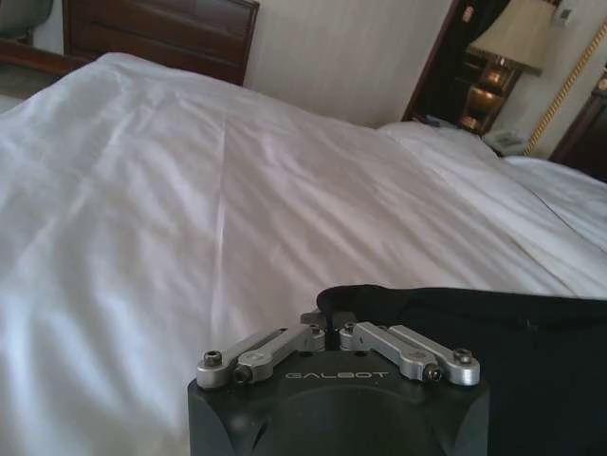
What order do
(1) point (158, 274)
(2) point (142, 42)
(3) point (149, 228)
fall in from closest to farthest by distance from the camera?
(1) point (158, 274)
(3) point (149, 228)
(2) point (142, 42)

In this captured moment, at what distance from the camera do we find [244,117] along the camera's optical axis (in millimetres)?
1031

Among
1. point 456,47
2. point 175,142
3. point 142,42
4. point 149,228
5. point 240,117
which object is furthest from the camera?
point 456,47

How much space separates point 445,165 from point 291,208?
0.717m

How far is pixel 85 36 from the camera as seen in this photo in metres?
2.325

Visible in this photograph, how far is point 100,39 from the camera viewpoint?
92.30 inches

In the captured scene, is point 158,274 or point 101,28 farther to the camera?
point 101,28

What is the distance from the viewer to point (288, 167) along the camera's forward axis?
2.675 feet

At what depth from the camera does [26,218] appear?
44.6 centimetres

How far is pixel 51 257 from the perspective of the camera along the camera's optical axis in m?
0.405

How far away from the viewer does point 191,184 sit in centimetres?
63.0

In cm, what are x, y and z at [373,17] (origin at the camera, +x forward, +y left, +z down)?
(301.1, -55.5, -173.4)

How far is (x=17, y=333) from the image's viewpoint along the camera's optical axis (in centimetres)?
32.5

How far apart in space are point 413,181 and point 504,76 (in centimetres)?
159.4

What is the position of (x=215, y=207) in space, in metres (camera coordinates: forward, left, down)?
(0.591, 0.140, -0.039)

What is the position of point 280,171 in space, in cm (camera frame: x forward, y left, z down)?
(79.4, 5.1, -12.8)

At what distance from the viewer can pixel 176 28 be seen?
2400 mm

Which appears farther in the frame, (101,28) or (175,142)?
(101,28)

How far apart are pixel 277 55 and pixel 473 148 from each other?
6.983ft

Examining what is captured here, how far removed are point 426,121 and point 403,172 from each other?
4.367 ft

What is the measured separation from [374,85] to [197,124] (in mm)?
2795

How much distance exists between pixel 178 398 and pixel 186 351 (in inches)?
1.92

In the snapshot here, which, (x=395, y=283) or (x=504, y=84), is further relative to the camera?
(x=504, y=84)
